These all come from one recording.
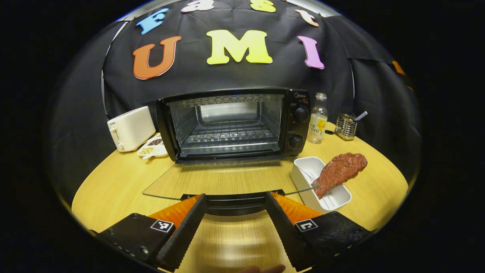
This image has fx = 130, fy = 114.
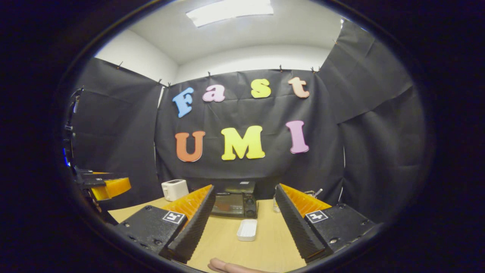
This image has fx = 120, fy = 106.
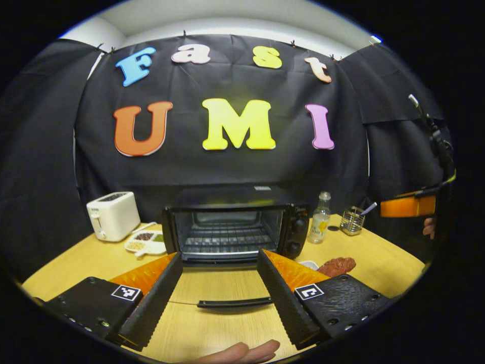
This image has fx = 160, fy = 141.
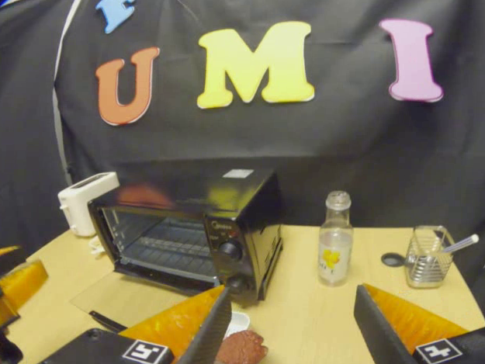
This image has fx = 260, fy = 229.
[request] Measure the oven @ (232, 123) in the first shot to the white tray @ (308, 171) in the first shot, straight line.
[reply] 313 mm
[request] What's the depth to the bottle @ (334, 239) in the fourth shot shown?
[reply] 375 mm
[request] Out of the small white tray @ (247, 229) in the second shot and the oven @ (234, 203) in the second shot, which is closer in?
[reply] the small white tray
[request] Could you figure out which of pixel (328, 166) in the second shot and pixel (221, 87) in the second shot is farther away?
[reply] pixel (221, 87) in the second shot
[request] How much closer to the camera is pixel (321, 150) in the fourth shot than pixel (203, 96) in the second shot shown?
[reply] 466 mm
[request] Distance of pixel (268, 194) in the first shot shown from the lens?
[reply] 131 mm
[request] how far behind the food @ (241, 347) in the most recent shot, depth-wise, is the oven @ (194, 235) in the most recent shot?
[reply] 357 mm
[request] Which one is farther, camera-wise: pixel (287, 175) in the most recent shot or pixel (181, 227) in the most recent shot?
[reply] pixel (287, 175) in the most recent shot
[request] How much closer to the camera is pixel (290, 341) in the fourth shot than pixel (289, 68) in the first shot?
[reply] 271 mm
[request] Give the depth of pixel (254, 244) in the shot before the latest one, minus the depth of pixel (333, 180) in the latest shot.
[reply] -264 mm
